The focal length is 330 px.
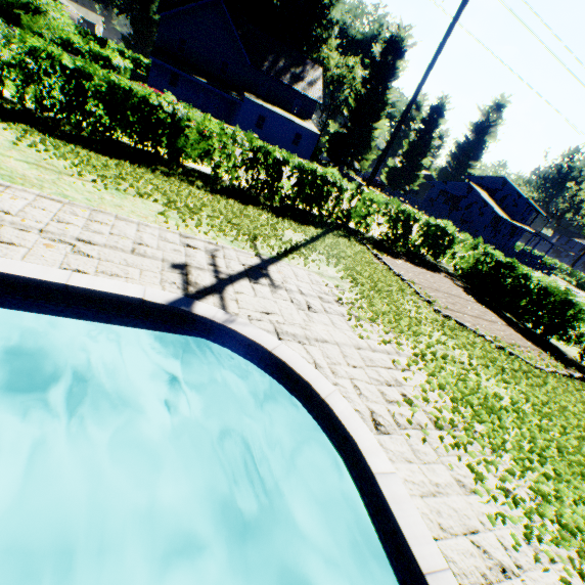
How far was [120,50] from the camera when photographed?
5538 cm

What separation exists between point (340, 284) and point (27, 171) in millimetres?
6580

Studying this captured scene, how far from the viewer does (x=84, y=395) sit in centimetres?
471

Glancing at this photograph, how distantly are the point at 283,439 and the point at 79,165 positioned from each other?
23.6 ft

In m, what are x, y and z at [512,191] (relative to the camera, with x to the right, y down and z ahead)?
(35.50, -16.19, 53.81)

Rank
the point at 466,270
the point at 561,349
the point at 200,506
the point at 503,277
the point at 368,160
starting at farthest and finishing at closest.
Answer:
the point at 368,160, the point at 466,270, the point at 503,277, the point at 561,349, the point at 200,506

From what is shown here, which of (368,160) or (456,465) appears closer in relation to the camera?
(456,465)

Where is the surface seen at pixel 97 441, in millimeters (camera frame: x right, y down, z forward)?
(-3211, 2455, 5287)

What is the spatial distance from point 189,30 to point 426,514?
47.4 metres

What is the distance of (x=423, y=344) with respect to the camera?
6.87 metres

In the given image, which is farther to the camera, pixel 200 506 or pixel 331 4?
pixel 331 4

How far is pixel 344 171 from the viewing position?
41141 mm

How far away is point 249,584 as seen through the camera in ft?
14.9

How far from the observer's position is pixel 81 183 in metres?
6.43

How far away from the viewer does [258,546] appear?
16.1 feet

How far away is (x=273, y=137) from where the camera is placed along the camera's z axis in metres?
40.3

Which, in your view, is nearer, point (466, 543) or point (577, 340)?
point (466, 543)

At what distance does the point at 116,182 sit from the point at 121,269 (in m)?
3.68

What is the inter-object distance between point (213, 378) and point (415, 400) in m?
3.03

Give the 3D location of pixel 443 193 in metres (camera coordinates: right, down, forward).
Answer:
(23.48, -15.34, 51.78)

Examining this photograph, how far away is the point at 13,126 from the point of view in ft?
24.0

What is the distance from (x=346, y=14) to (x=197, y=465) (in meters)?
92.8

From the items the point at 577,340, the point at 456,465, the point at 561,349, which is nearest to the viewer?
the point at 456,465
